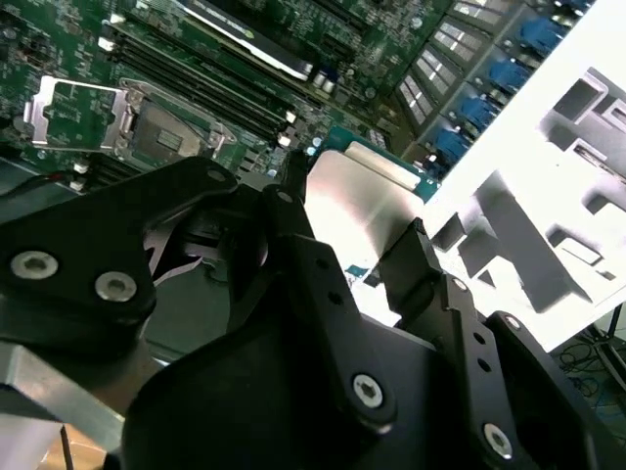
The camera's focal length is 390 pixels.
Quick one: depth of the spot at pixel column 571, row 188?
36.2 centimetres

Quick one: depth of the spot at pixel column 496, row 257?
36.5 centimetres

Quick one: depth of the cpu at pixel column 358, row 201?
14.9 centimetres

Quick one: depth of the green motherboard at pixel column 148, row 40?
26.6 centimetres

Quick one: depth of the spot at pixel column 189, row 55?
28.2 centimetres

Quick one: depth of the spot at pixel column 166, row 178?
10.2 centimetres

